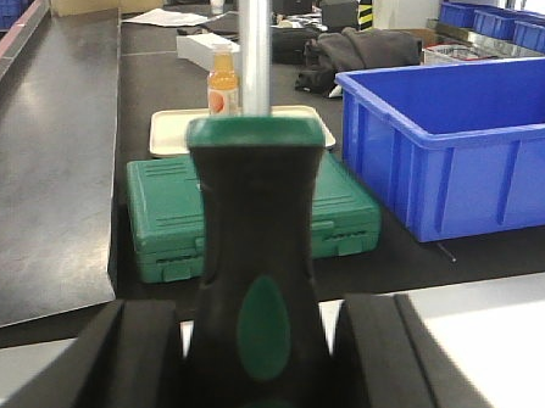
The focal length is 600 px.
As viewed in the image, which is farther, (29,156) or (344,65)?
(344,65)

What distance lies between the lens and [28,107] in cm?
134.5

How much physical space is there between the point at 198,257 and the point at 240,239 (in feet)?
2.23

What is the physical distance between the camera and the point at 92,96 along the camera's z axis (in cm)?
139.3

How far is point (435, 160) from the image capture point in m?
0.81

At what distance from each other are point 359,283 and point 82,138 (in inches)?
24.93

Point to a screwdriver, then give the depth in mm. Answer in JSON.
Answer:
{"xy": [255, 224], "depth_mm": 101}

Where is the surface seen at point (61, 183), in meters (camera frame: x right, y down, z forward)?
(-0.347, -0.034, 0.987)

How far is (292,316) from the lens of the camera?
10.1 centimetres

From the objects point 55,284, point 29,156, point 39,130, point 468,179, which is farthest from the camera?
point 39,130

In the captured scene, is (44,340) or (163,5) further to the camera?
(163,5)

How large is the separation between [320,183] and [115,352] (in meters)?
0.80

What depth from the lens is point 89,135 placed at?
1.17 meters

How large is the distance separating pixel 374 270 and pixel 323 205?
119 millimetres

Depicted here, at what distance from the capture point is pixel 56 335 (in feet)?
2.44

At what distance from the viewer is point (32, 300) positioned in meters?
0.70

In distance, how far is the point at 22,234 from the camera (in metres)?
0.84

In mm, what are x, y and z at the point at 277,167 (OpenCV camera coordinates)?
(1, -6, 99)
